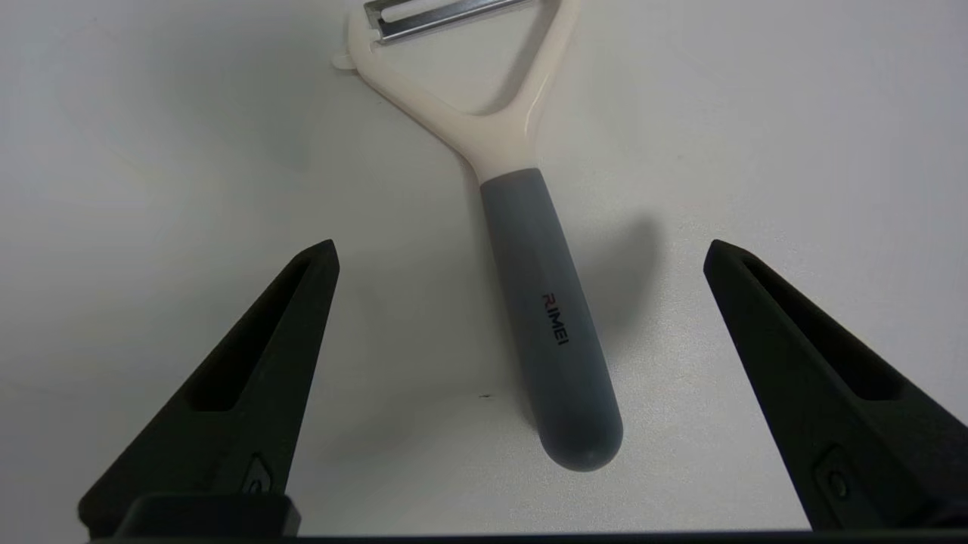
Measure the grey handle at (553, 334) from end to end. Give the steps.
True size: about 8.2 cm
Endpoints: (508, 174), (592, 469)
Size in pixels = sqrt((592 - 508)^2 + (469 - 174)^2) = 307 px
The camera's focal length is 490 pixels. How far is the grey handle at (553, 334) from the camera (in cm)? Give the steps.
Depth = focal length * true size / size in pixels = 490 * 8.2 / 307 = 13.1 cm
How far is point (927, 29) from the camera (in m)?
0.148
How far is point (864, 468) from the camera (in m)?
0.070
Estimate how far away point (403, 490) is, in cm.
14.7
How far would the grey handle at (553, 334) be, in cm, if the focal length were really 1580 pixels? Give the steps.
Depth = focal length * true size / size in pixels = 1580 * 8.2 / 307 = 42.2 cm
